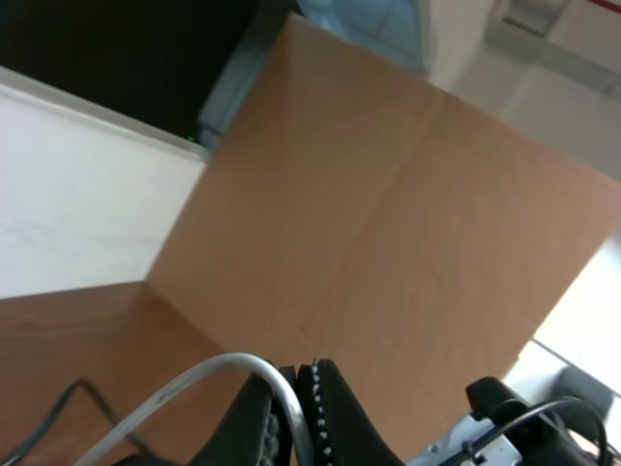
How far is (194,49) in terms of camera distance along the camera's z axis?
0.917m

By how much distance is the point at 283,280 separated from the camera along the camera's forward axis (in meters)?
0.986

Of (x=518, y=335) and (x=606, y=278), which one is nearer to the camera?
(x=518, y=335)

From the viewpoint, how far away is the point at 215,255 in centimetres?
103.8

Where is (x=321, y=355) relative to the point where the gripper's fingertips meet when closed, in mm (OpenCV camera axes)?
(28, 245, 866)

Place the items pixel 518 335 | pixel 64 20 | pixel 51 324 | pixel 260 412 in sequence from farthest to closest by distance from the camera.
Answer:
1. pixel 518 335
2. pixel 51 324
3. pixel 64 20
4. pixel 260 412

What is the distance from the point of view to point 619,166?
3.081 m

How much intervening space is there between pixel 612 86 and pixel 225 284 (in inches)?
129.28

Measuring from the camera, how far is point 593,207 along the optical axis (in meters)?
0.811

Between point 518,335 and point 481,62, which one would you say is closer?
point 518,335

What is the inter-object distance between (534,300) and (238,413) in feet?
2.961

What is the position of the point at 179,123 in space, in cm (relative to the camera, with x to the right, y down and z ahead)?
(-31.2, -25.9, 98.5)

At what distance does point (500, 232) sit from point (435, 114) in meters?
0.275

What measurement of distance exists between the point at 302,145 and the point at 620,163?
3.102 meters

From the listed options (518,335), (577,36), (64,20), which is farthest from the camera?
(577,36)

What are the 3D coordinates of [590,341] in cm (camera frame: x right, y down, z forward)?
(211.1, 81.6, 321.3)

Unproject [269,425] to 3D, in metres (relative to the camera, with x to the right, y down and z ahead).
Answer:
(-0.007, 0.034, 0.073)

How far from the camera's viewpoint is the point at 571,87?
313.1 centimetres

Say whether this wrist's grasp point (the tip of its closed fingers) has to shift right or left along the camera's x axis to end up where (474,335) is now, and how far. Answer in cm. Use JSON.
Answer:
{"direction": "right", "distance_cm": 33.9}

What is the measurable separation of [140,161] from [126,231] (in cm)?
17.8

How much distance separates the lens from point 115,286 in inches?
39.08

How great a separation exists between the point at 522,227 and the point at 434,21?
59.02 inches

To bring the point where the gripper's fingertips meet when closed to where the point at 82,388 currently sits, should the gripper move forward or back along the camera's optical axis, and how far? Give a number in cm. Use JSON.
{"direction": "forward", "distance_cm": 56.1}

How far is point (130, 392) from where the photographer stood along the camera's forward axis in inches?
28.13

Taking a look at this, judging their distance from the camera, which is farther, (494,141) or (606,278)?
(606,278)

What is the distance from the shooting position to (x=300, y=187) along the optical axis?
973 millimetres

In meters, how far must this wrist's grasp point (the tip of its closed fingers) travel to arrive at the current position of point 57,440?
0.621
